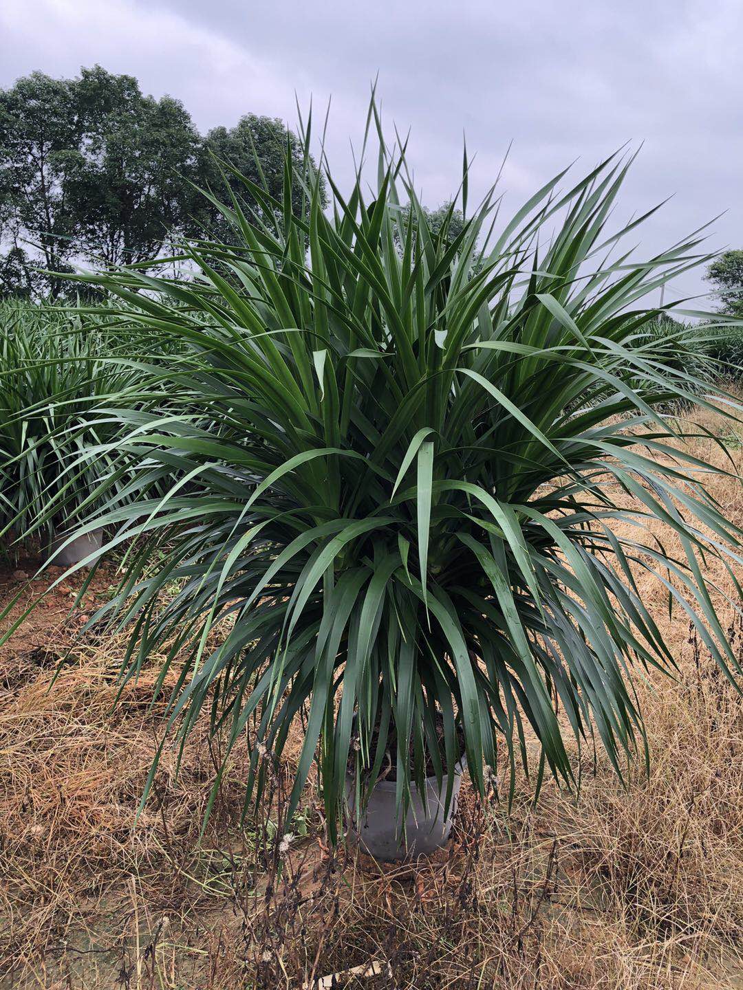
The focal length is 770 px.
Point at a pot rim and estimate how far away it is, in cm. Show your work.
Location: (428, 779)
Edges: (346, 779), (464, 771)
Size in the image = √((464 - 346)² + (779 - 771)²) = 118 px
True size ≈ 33.1 cm
Distance from the camera = focal length · true size / size in the image = 770 · 33.1 / 118 = 216.0 cm
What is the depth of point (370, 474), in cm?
192.0
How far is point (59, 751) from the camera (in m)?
2.860
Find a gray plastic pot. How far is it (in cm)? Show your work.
Location: (416, 819)
Edges: (351, 830), (457, 806)
Size in the image = √((457 - 351)² + (830 - 806)²) = 109 px
True size ≈ 30.9 cm
Distance from the camera = focal length · true size / size in the image = 770 · 30.9 / 109 = 218.3 cm
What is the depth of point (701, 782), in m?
2.626
